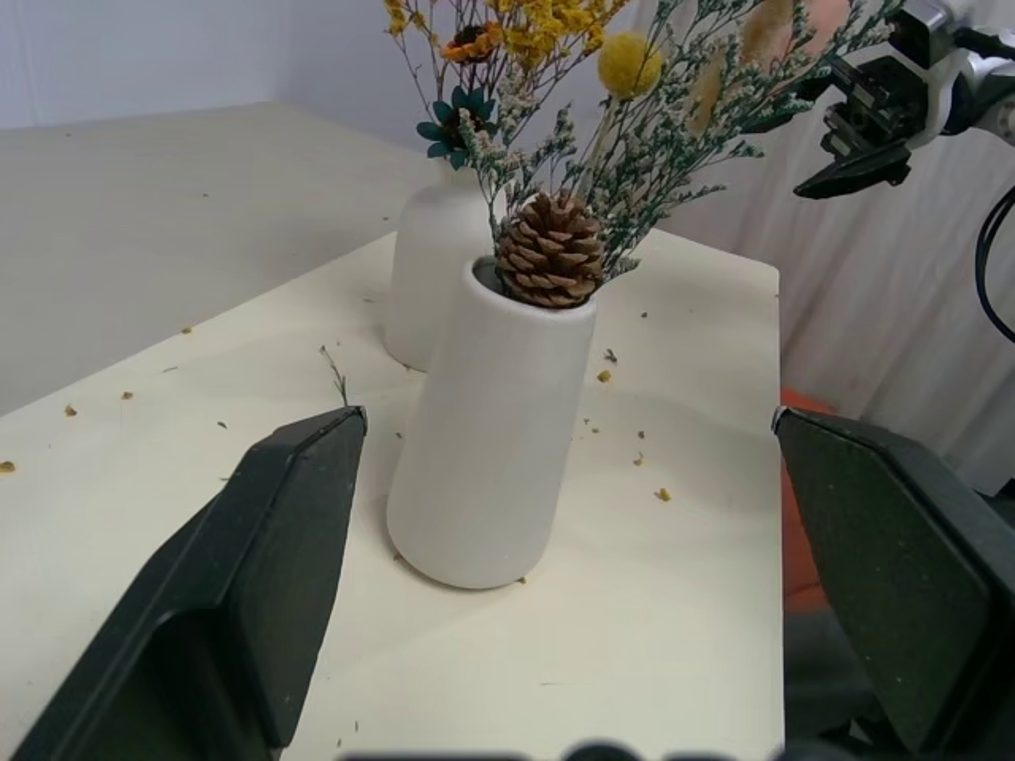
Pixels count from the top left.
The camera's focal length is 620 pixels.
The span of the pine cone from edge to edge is 4.0 centimeters.
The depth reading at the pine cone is 21.4 centimeters.
